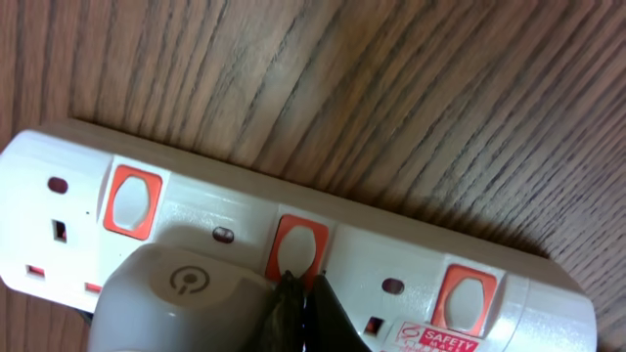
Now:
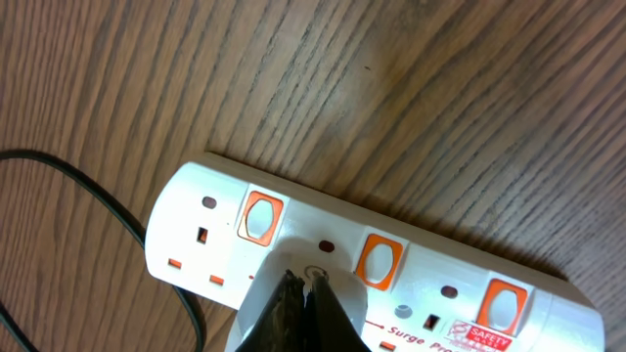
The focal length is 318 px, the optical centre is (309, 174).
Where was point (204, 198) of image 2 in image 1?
[51, 180]
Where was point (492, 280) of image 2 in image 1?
[450, 266]
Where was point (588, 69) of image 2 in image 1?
out of view
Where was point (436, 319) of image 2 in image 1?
[380, 322]
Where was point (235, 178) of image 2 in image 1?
[92, 149]
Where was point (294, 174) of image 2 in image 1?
[189, 142]
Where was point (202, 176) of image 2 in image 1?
[45, 149]
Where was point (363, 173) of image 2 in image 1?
[277, 134]
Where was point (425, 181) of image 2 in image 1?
[360, 139]
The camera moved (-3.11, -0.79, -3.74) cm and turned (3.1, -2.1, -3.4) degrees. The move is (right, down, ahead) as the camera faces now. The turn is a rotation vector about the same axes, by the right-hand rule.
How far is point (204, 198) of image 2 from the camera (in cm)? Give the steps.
Same point in image 1: (51, 180)
Lens distortion: small
Corrected for the turn = (51, 180) rotated by (-3.1, 2.1, 3.4) degrees = (69, 182)
Disparity in x = 69 − 204 = -135 px
Pixels from centre = 69 − 309 = -240 px
Depth = (focal length × move right − pixels from centre × move ahead) / disparity = (318 × (-3.11) − (-240) × (-3.74)) / (-135) = (-988.98 − 897.6) / (-135) = -1886.58 / (-135) = 14.0 cm
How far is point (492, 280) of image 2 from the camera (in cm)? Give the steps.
Same point in image 1: (450, 266)
Lens distortion: small
Corrected for the turn = (450, 266) rotated by (-3.1, 2.1, 3.4) degrees = (460, 296)
Disparity in x = 460 − 492 = -32 px
Pixels from centre = 460 − 309 = 151 px
Depth = (focal length × move right − pixels from centre × move ahead) / disparity = (318 × (-3.11) − 151 × (-3.74)) / (-32) = (-988.98 − (-564.74)) / (-32) = -424.24 / (-32) = 13.3 cm
